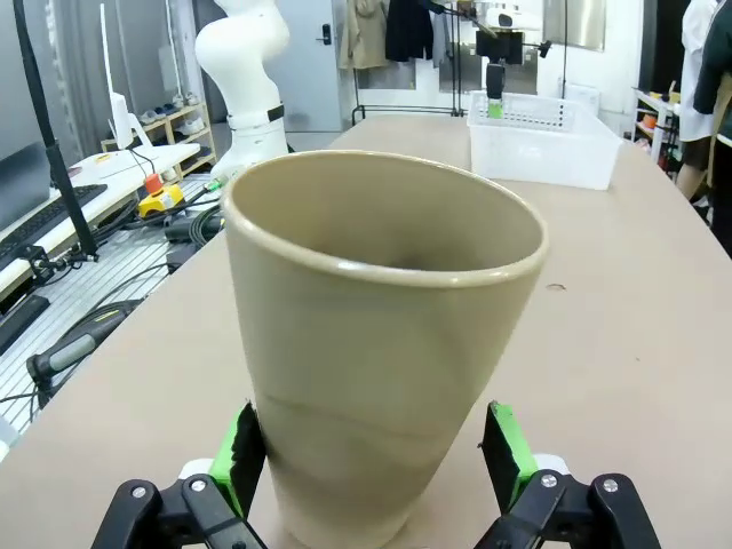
1. How much distance separates the camera from pixel (349, 55)? Answer in m. Leave out the unit.
3.33
2. I need to know which is nearer the camera, the cup @ (378, 366) or pixel (345, 93).
cup @ (378, 366)
3. Need the farther of pixel (303, 38) and pixel (575, 301) from the camera.
pixel (303, 38)
4. If you measured straight from pixel (575, 301) to the cup @ (378, 366) with a ruler, what would you get? Answer in m. Leave out the unit.
0.29
5. Depth-wise, which is further back, pixel (84, 53) or pixel (482, 152)?
pixel (84, 53)
